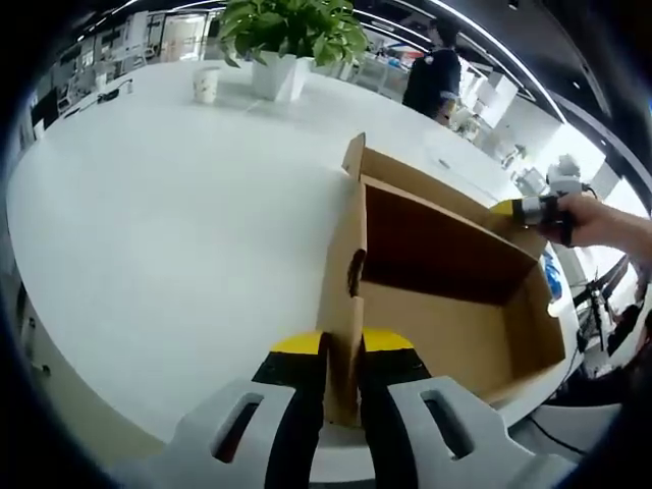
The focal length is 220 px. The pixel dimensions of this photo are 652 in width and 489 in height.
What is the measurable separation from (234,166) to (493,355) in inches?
16.23

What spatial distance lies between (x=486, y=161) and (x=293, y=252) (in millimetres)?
1082

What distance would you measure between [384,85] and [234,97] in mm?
2321

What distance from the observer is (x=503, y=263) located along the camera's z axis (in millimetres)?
204

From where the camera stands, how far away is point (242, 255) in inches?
7.32

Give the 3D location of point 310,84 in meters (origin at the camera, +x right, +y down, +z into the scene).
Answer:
(-0.090, -0.552, 0.636)

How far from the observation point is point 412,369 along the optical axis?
0.229 ft

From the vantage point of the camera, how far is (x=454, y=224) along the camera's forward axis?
0.17 meters

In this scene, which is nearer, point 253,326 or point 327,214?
point 253,326

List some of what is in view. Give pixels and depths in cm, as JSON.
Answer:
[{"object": "shoe box", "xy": [448, 306], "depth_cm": 20.7}, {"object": "paper cup", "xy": [207, 85], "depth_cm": 31.6}, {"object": "bench", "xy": [183, 224], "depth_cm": 18.2}]

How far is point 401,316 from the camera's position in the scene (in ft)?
0.61

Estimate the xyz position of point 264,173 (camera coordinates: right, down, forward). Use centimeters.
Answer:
(-9.2, -8.2, 26.2)

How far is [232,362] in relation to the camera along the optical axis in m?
0.13

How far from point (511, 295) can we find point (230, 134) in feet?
1.68

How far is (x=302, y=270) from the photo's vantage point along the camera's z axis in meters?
0.20

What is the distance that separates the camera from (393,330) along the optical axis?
0.573 feet

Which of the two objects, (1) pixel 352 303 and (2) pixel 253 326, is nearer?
(1) pixel 352 303

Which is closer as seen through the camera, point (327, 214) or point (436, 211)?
point (436, 211)
